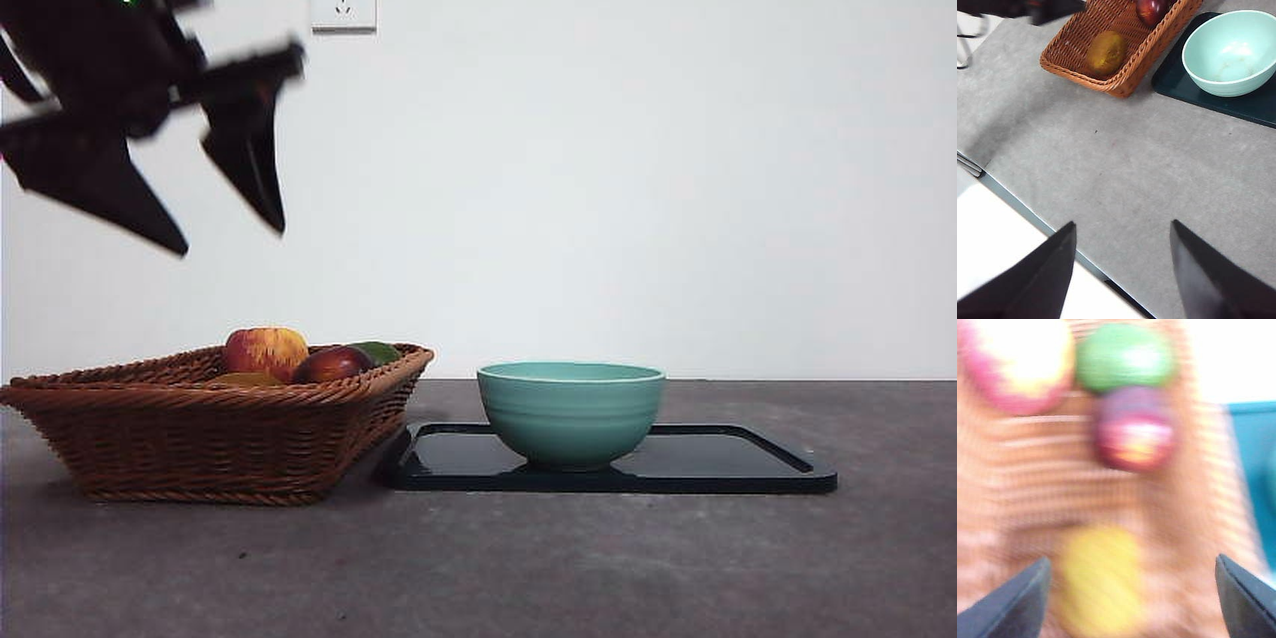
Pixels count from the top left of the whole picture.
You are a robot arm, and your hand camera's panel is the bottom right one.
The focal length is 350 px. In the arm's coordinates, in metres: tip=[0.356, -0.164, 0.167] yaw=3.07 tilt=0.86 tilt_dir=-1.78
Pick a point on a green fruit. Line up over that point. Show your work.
Green fruit: at (1125, 357)
Where the gripper would land: (1111, 606)
Offset right in the image ~ 0.002 m
Offset up in the image ~ 0.173 m
Image right, in the arm's axes = (cos(yaw), sin(yaw)) = (cos(3.07), sin(3.07)) = (-0.997, 0.072)
Image up, in the arm's axes = (-sin(yaw), cos(yaw)) = (-0.072, -0.997)
Move = offset right * image right + offset up * image up = 0.002 * (-0.997, 0.072) + 0.173 * (-0.072, -0.997) = (-0.014, -0.172) m
Target = tip + move = (0.356, -0.164) + (-0.014, -0.172) = (0.342, -0.336) m
Length of the move = sqrt((-0.014)**2 + (-0.172)**2) = 0.173 m
Lined up already (within 0.02 m)? 0.173 >= 0.02, so no
